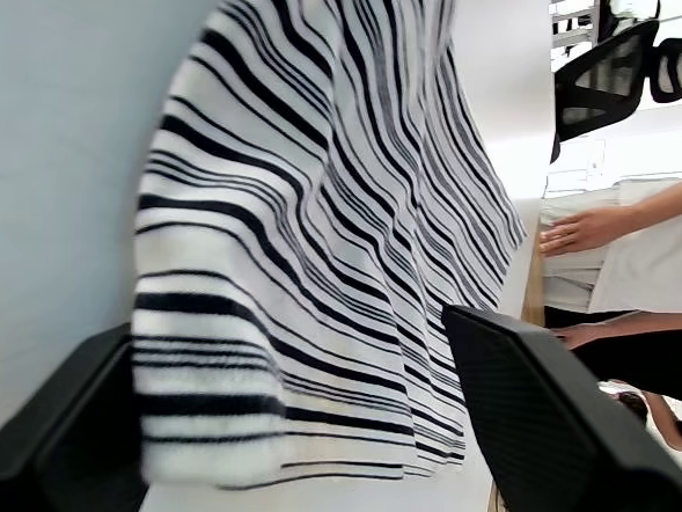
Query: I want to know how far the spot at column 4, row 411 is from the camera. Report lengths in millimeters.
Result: I'd say 72 millimeters.
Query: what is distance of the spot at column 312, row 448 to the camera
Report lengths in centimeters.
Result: Looks like 13.2 centimeters.
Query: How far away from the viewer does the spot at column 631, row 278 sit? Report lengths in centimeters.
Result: Maybe 86.9 centimeters.
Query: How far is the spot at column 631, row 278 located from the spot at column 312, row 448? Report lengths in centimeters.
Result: I get 102.8 centimeters.
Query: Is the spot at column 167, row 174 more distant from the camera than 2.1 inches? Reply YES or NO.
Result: YES
